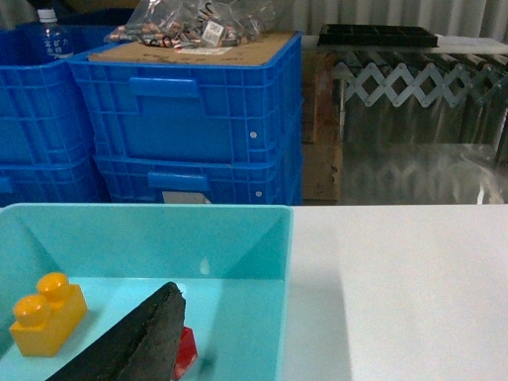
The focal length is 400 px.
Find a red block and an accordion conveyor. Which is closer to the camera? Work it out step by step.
Red block: at (187, 353), depth ≈ 36.3 cm
Accordion conveyor: at (413, 86), depth ≈ 151.2 cm
Comparison: 36.3 < 151.2
Closer: red block
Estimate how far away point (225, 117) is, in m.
0.617
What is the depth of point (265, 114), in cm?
61.8
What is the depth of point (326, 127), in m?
1.167
